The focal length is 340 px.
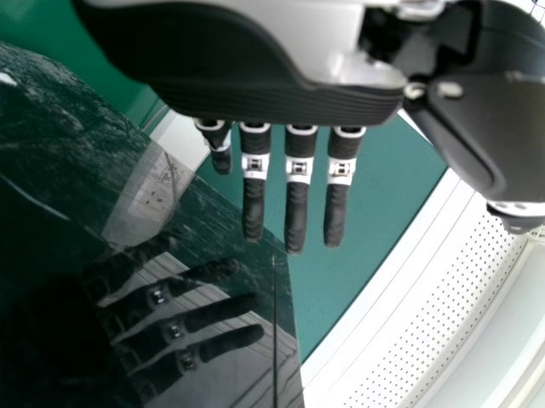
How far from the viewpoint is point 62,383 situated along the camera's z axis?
58mm

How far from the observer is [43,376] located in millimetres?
55

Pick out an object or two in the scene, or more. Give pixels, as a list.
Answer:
- glossy door (76,179)
